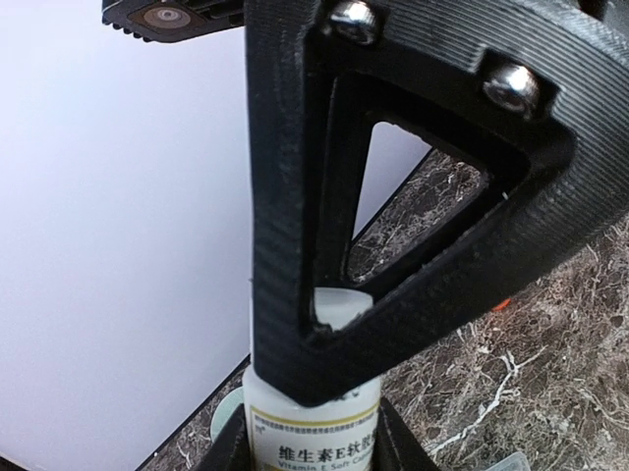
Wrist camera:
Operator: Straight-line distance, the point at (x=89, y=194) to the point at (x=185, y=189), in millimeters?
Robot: 147 millimeters.
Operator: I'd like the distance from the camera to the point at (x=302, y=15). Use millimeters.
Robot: 38 millimeters.
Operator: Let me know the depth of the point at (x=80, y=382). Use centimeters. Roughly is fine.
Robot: 45 centimeters.
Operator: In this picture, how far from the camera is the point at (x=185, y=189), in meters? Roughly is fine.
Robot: 0.49 meters.
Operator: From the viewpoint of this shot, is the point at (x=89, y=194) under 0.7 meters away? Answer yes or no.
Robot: Yes.
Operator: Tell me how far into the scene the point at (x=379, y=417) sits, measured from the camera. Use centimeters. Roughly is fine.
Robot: 8 centimeters.
